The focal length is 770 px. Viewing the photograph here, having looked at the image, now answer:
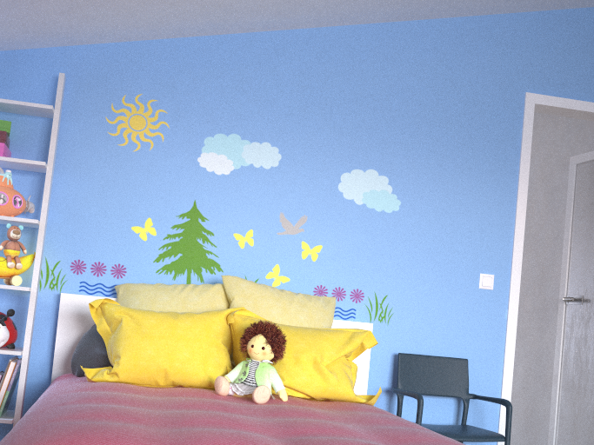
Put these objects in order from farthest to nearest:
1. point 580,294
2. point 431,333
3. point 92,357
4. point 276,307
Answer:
point 580,294 → point 431,333 → point 276,307 → point 92,357

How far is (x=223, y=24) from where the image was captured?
3.81m

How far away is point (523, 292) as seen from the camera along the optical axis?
6.14 metres

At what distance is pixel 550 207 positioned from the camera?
5945mm

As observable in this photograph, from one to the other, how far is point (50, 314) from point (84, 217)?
1.62 ft

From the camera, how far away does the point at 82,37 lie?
12.1 ft

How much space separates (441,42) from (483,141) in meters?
0.57

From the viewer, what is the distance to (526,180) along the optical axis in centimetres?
424

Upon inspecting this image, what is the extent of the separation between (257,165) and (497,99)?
4.47 ft

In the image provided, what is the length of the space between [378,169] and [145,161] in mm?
1202

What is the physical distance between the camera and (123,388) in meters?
2.85

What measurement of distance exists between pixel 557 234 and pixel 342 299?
8.23ft

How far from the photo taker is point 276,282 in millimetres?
3889

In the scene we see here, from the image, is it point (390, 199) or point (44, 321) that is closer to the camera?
point (44, 321)

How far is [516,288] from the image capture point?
13.7ft

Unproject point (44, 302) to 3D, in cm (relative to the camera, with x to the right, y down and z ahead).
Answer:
(-121, 38, 362)

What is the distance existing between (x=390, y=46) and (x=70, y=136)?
172cm

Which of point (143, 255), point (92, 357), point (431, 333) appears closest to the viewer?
point (92, 357)

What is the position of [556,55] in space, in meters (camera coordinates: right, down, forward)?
(1.41, -0.91, 4.36)

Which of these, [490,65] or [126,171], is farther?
[490,65]

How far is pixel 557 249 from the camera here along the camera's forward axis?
5.76 meters

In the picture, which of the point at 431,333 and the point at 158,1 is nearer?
the point at 158,1

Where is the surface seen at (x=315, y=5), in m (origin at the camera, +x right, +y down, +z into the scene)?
(0.08, -1.02, 3.74)
